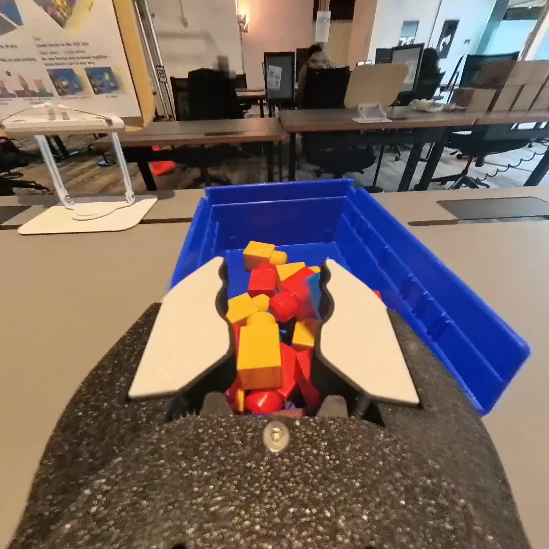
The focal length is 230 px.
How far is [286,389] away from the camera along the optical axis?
0.590 feet

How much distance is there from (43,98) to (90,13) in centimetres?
16.3

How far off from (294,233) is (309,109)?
7.091 ft

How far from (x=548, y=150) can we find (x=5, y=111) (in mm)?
3222

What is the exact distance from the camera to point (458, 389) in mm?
62

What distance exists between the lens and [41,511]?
0.136 feet

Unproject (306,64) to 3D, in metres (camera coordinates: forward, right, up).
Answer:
(1.971, 0.278, 1.797)

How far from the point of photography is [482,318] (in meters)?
0.152

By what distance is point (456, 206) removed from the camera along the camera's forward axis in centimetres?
54.1

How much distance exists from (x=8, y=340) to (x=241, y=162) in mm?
3602

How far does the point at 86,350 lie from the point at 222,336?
262 mm

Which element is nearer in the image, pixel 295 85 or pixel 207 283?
pixel 207 283

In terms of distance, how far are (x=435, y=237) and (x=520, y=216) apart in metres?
0.238

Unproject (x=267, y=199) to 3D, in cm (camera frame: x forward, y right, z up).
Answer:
(33.9, -1.1, 11.0)

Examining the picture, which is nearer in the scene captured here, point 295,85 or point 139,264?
point 139,264

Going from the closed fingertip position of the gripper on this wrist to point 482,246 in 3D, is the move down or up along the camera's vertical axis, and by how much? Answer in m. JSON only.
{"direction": "up", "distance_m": 0.041}

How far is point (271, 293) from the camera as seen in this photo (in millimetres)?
268

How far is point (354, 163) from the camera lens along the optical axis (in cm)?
191.8

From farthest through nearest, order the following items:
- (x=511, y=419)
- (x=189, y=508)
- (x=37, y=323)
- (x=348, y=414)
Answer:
(x=37, y=323) → (x=511, y=419) → (x=348, y=414) → (x=189, y=508)

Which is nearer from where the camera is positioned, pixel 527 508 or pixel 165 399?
pixel 165 399

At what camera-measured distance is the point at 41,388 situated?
22.0cm

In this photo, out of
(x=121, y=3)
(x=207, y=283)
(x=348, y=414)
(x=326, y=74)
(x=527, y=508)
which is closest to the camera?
(x=348, y=414)

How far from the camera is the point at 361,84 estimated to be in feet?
4.703

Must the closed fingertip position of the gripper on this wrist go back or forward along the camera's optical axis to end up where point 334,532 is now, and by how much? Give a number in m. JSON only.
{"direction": "back", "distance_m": 0.106}

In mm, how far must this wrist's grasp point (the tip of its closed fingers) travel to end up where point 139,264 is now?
304

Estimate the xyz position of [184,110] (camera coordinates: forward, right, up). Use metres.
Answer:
(2.432, -0.947, 1.729)

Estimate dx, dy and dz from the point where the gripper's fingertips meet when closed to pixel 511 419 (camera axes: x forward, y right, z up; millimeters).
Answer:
(52, 201, -134)
